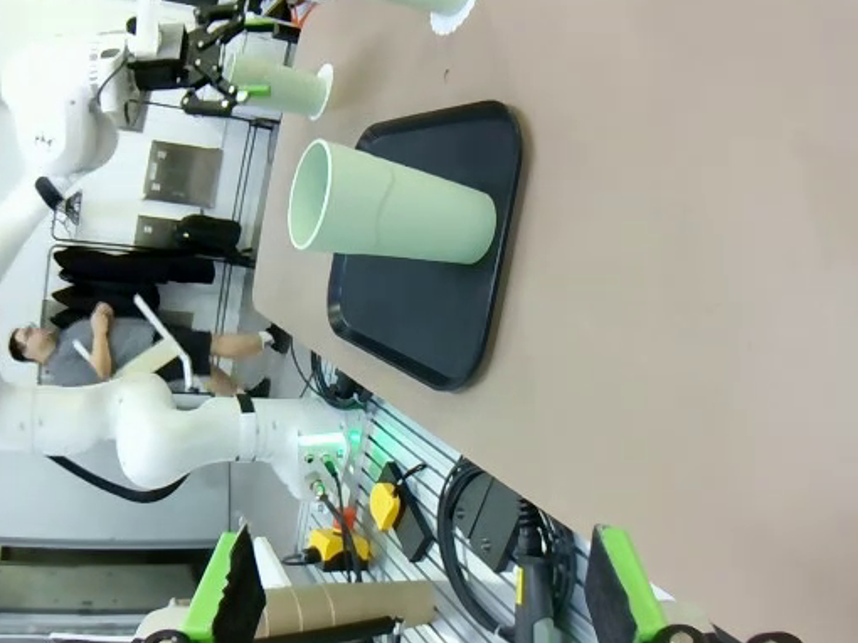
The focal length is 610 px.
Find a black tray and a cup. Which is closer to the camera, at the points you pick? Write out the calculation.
Black tray: at (418, 313), depth ≈ 61.0 cm
Cup: at (359, 202), depth ≈ 43.1 cm
Comparison: 43.1 < 61.0
Answer: cup
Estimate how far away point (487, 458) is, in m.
0.505
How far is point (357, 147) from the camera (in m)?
0.743
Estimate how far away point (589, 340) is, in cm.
41.2
